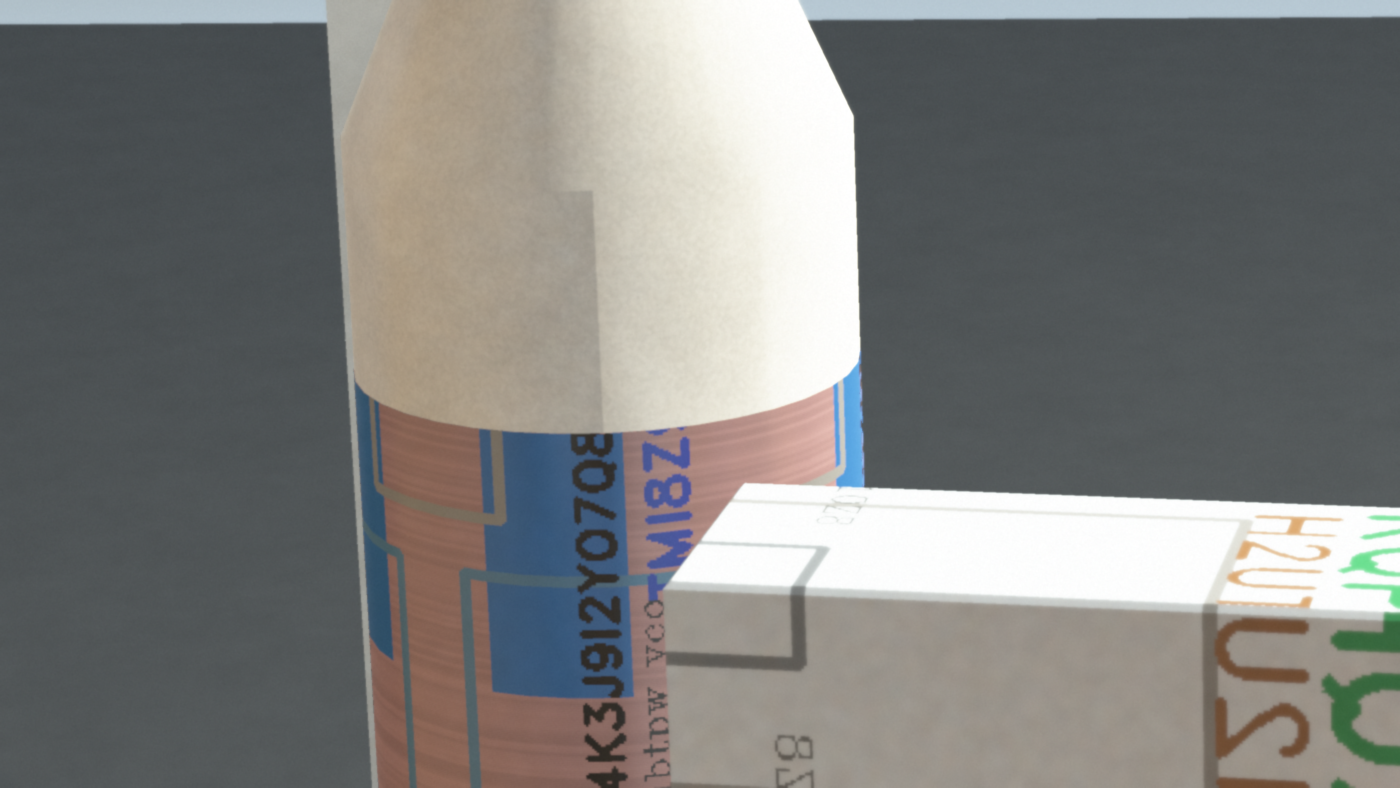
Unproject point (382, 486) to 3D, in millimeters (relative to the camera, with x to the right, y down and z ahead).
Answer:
(-47, 14, 760)

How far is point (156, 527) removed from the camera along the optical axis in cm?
364.6

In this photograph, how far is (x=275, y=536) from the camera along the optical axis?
142.36 inches

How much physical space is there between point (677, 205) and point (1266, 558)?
0.584ft

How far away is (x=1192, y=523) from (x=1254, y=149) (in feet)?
13.208

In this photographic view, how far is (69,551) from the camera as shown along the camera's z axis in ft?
11.813

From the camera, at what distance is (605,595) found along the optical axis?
74.4 cm

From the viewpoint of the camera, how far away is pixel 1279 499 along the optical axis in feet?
11.849

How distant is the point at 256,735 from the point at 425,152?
2517 mm

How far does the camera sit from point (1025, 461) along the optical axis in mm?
3719

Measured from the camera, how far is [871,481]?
12.095 feet

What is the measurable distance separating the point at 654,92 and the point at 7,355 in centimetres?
340.1

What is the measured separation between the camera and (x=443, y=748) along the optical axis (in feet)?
2.500

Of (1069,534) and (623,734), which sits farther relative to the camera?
(623,734)

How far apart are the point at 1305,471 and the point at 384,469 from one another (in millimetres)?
2952

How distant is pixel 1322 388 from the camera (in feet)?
12.683

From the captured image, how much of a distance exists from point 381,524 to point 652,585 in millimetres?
45

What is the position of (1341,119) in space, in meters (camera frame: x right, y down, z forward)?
(0.582, -0.249, 4.674)

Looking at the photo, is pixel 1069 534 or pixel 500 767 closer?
pixel 1069 534

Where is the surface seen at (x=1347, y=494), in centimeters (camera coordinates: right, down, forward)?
(45.5, 7.1, 361.7)

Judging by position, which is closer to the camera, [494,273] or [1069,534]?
[1069,534]
